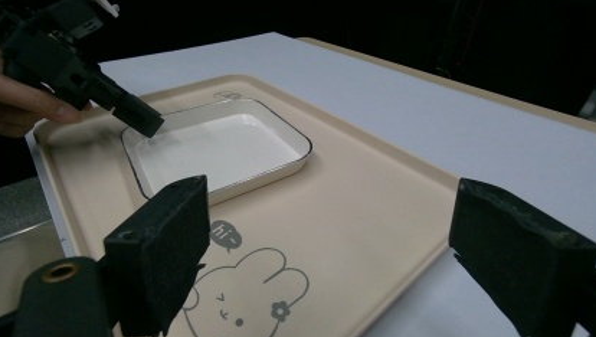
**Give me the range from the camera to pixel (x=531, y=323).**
7.0 centimeters.

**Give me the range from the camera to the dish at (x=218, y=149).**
32.1 centimeters.

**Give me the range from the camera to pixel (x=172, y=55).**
58.3 centimeters.

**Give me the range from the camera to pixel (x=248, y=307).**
18.4 centimeters.

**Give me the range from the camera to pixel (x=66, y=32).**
27.1 centimeters.

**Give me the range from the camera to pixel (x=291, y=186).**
27.4 centimeters.

